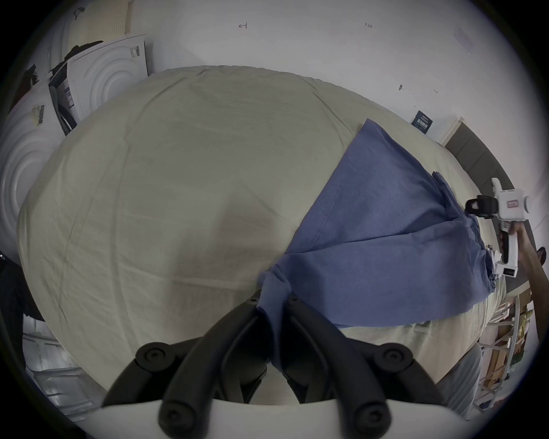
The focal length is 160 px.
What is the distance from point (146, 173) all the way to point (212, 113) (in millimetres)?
163

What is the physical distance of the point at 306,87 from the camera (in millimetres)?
426

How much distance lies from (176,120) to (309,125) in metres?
0.24

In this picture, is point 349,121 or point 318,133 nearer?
point 318,133

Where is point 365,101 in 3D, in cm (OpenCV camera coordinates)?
(42.5, -55.2, 54.7)

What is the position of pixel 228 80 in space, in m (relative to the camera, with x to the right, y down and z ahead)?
(-0.143, -0.440, 0.372)

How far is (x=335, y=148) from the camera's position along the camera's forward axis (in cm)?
23.1

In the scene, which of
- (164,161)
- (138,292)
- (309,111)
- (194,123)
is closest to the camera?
(138,292)

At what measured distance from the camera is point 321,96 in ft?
1.29

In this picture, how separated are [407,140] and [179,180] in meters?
0.65

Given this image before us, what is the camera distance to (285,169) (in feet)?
0.61

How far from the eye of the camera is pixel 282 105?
292mm

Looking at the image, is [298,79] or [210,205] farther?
[298,79]

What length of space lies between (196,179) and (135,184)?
0.282ft

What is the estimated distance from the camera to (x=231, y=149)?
0.622ft

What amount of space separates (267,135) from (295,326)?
231mm

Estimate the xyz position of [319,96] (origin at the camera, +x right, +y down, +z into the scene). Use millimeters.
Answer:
(137, -379, 390)

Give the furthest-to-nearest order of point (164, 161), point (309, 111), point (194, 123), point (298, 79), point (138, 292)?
1. point (298, 79)
2. point (309, 111)
3. point (194, 123)
4. point (164, 161)
5. point (138, 292)

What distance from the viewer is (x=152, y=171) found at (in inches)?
6.22

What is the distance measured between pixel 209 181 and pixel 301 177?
10.4cm

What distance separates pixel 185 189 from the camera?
0.15m

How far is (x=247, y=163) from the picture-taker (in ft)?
0.59

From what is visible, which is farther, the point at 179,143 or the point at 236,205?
the point at 179,143
